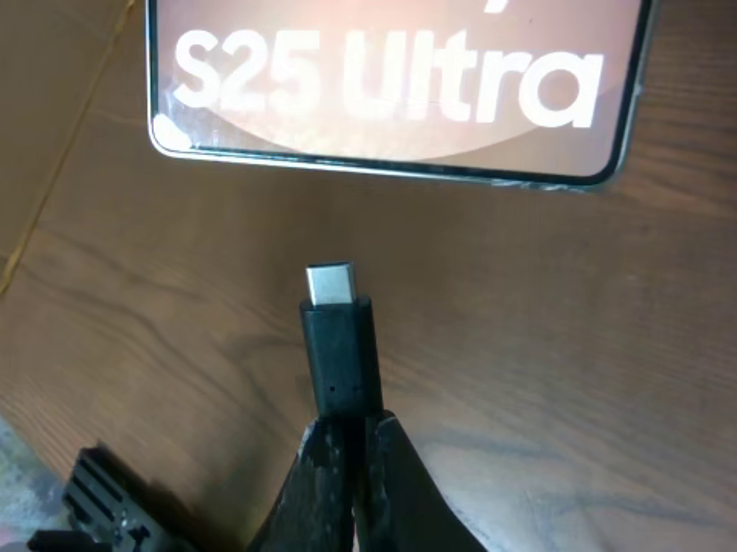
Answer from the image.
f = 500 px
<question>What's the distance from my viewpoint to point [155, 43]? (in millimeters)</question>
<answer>83 mm</answer>
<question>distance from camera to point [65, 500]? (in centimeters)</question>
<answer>53 cm</answer>
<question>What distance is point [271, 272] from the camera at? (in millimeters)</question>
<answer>494 mm</answer>
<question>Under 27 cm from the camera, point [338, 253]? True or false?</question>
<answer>false</answer>
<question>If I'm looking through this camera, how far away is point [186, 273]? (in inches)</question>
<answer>22 in</answer>
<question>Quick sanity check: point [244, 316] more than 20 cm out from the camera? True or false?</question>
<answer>true</answer>
